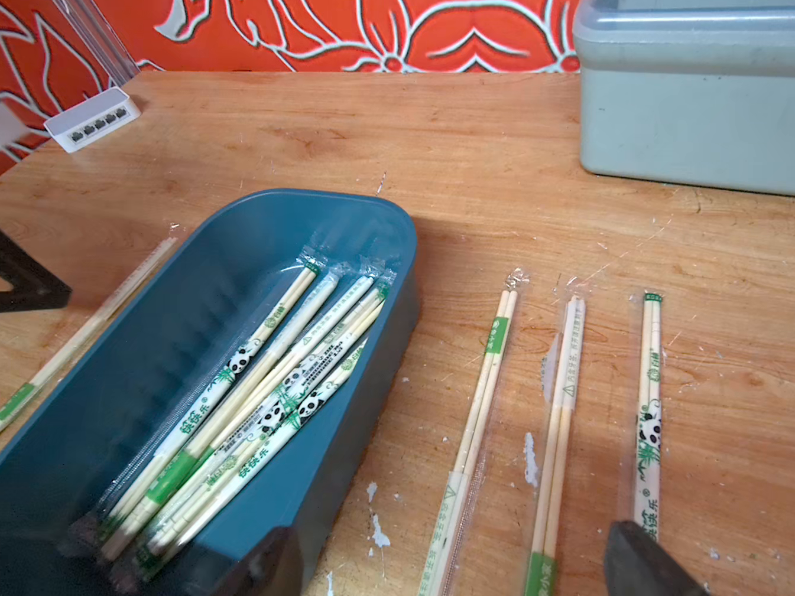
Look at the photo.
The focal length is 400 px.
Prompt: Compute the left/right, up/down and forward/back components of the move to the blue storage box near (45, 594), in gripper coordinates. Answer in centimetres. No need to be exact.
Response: Left 19 centimetres, then down 10 centimetres, then forward 5 centimetres.

